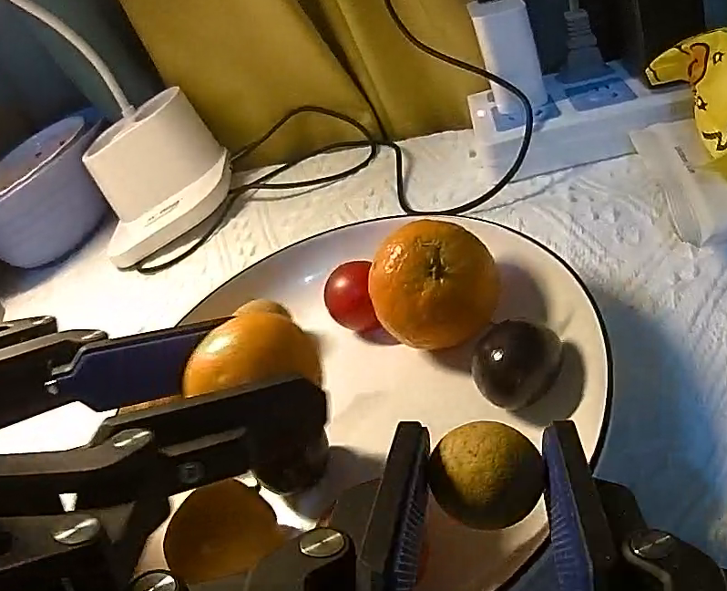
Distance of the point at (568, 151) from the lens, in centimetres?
26 centimetres
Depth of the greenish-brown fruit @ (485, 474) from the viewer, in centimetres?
11 centimetres
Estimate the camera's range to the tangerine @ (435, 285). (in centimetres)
18 centimetres
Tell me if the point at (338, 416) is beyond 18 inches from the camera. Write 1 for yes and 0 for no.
0
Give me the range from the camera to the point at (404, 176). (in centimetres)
32 centimetres
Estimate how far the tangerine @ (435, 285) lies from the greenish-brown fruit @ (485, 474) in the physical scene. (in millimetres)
81 millimetres
